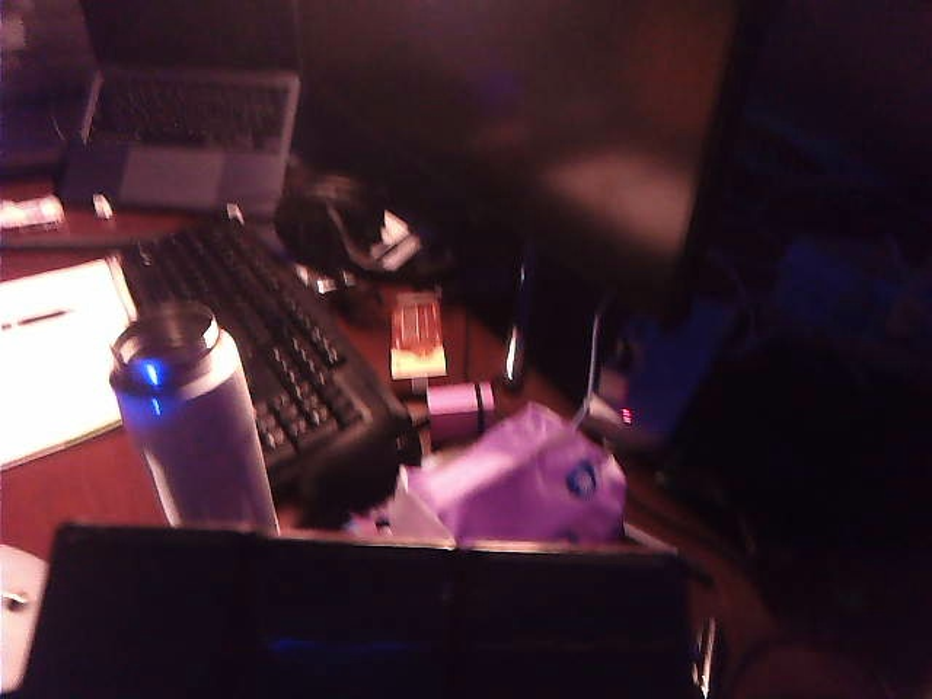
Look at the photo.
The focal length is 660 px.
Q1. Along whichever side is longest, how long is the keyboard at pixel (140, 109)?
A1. around 10.7 inches

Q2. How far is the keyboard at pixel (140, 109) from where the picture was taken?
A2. Maybe 37.1 inches.

